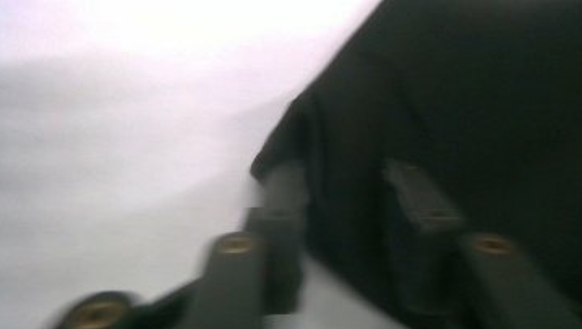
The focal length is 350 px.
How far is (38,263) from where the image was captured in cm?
9.7

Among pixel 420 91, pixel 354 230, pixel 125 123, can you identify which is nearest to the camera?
pixel 354 230

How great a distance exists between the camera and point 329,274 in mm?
87

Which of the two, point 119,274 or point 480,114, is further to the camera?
point 480,114

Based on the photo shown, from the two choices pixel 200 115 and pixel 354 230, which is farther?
pixel 200 115

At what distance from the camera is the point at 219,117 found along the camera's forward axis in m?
0.125

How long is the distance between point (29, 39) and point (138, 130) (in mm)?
58

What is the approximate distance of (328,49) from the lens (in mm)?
144

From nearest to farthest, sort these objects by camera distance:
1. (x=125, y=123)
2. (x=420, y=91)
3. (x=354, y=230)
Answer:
1. (x=354, y=230)
2. (x=125, y=123)
3. (x=420, y=91)

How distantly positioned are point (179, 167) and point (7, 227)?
0.157ft

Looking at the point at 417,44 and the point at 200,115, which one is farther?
the point at 417,44

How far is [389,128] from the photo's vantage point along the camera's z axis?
0.126 metres

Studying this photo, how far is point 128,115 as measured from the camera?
12.2 centimetres

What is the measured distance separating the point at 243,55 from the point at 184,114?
0.035 metres

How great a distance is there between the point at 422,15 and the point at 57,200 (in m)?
0.167

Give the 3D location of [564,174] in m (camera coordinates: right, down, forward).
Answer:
(0.108, 0.004, 0.132)

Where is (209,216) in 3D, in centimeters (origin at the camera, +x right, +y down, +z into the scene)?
(-2.4, 1.6, 10.8)

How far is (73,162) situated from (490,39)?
0.185 m

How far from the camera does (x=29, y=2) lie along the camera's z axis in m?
0.142

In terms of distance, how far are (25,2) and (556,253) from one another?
21.1cm

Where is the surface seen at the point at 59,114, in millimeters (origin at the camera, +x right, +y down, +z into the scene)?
(-76, -17, 120)

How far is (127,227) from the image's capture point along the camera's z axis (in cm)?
10.4

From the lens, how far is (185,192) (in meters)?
0.111
